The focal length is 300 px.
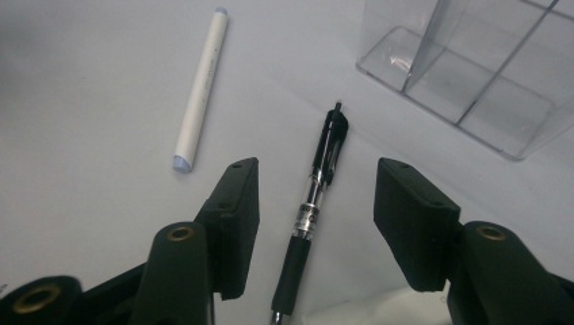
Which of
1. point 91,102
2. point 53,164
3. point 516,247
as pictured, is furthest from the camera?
point 91,102

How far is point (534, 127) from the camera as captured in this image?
15.5 centimetres

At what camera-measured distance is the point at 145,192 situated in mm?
187

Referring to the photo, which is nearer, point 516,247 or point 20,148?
point 516,247

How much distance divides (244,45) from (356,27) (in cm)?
9.3

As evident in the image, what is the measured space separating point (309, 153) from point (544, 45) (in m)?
0.125

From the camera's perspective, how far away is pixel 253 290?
158 mm

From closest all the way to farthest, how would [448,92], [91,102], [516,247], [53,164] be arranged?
[516,247] → [448,92] → [53,164] → [91,102]

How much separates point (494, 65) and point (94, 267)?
0.794 ft

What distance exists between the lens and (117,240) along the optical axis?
17.5 centimetres

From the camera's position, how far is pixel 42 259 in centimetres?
17.3

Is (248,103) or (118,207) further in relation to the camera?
(248,103)

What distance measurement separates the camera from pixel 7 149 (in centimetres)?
20.8

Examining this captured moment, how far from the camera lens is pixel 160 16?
0.261 metres

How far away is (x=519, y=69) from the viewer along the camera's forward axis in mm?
138

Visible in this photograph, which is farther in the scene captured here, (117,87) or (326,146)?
(117,87)

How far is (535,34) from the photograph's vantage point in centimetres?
12.4

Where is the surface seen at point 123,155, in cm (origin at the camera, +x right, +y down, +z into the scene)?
(-11.2, -0.5, 20.1)

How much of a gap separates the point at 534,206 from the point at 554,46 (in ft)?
0.299

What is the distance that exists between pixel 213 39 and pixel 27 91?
153 mm

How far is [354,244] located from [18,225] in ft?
0.678

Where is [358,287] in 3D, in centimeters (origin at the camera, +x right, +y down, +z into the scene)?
(3.8, 6.6, 15.5)

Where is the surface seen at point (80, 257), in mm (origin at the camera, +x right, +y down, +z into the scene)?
(-121, 56, 172)
